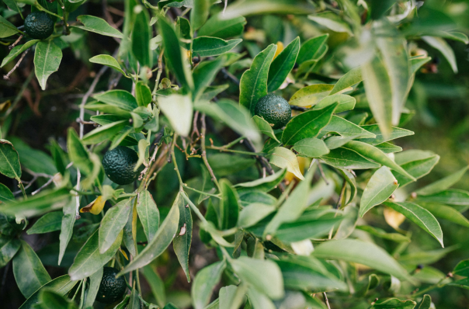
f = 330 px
What is the longest measurement of the dark green leaf at 361,255 (metres)? Answer in JSON.
Answer:
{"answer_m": 0.071}
What width must the gripper clear to close on the green unripe fruit at 121,165 (metres)? Answer in JSON.
Answer:
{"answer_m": 0.036}
what depth is the small green fruit at 274,110 at
I need it in metres. Answer in JSON.
Answer:
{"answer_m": 0.334}
Before I do anything, I need to know how wide the small green fruit at 274,110 is. I need it in metres. Answer in JSON.
Answer:
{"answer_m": 0.038}
I'd like to know the distance between the narrow pointed leaf at 419,218 and the green leaf at 394,65. I need it in metres. Answer in JSON.
Answer:
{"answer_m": 0.199}
distance from the dark green leaf at 361,255 to the green unripe fruit at 121,165 (metres)? Answer in JSON.
Answer:
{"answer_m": 0.222}
